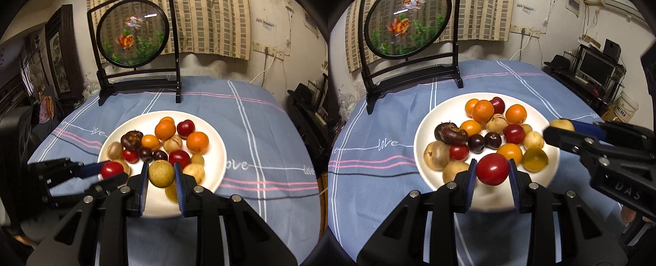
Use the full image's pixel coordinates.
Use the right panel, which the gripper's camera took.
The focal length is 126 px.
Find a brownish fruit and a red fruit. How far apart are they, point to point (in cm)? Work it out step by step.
Brownish fruit: at (436, 153), depth: about 15.8 cm
Red fruit: at (492, 169), depth: about 10.2 cm
Offset in the image plane: about 7.6 cm
Depth offset = 15.8 - 10.2 = 5.6 cm
Distance = sqrt(offset in the image plane^2 + depth offset^2) = sqrt(7.6^2 + 5.6^2) = 9.4 cm
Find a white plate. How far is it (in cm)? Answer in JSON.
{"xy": [424, 130], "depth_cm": 20.5}
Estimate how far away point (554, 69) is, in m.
1.01
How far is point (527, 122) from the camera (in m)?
0.27
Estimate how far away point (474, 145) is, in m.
0.20
